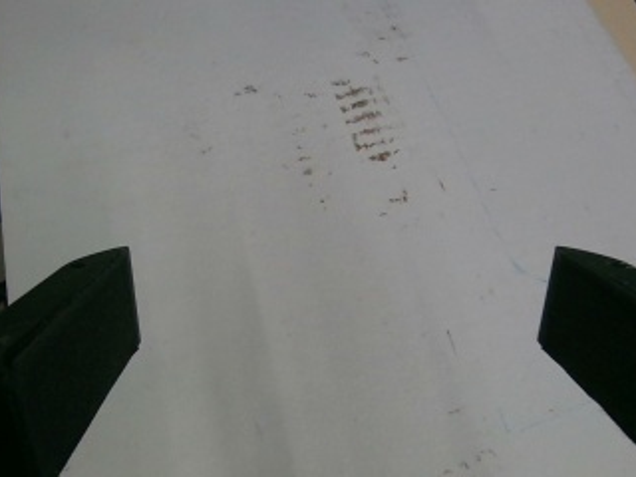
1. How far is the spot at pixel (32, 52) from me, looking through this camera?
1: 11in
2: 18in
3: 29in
1: 11in
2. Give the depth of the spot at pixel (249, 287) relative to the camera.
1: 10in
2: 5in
1: 10in
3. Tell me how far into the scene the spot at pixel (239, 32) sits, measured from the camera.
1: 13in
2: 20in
1: 13in
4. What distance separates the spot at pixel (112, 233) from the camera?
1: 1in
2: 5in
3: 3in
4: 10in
4: 10in
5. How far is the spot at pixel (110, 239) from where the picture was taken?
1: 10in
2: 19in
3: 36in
1: 10in
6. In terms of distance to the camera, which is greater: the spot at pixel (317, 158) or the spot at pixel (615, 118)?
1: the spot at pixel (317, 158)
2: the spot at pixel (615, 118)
2: the spot at pixel (615, 118)
